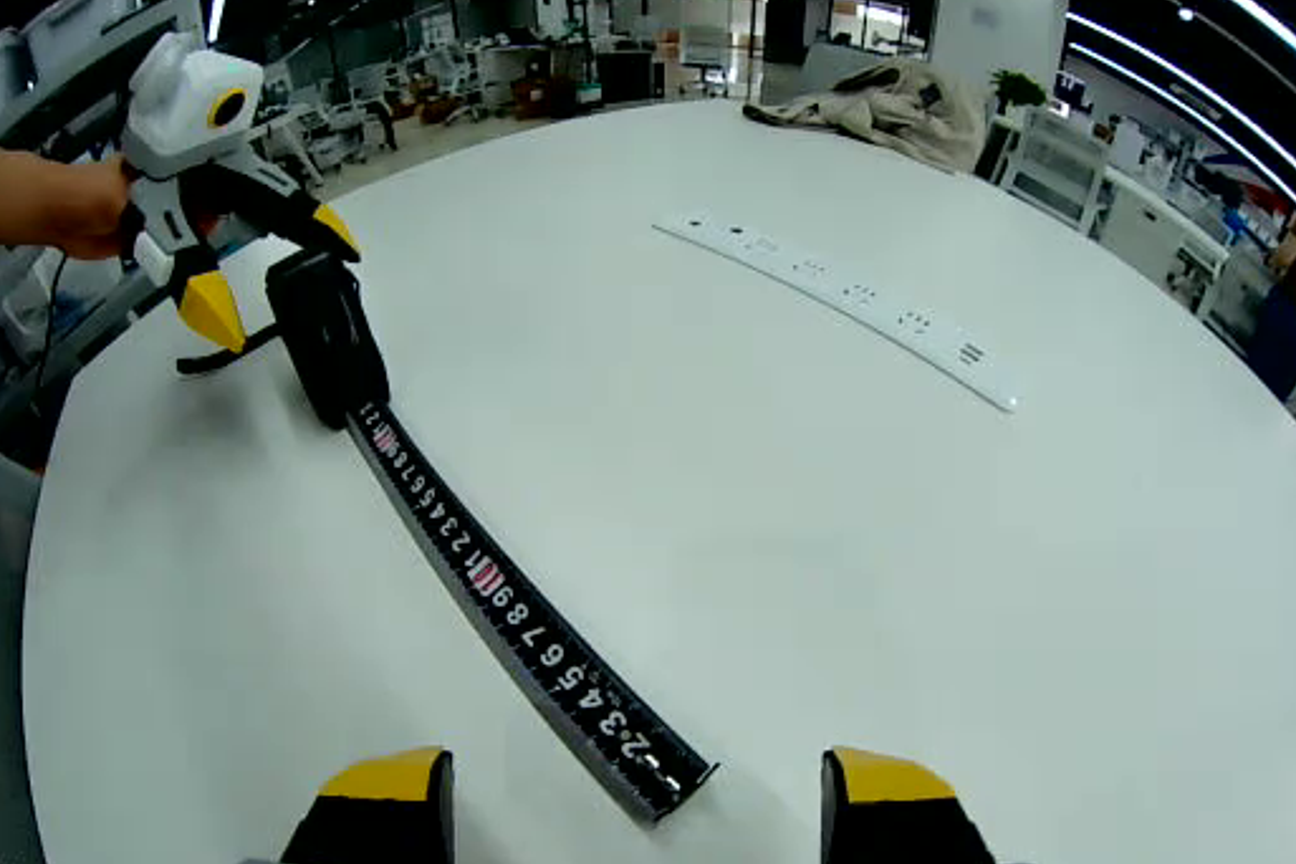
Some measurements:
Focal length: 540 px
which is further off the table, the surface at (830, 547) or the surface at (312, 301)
the surface at (312, 301)

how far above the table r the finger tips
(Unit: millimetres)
36 mm

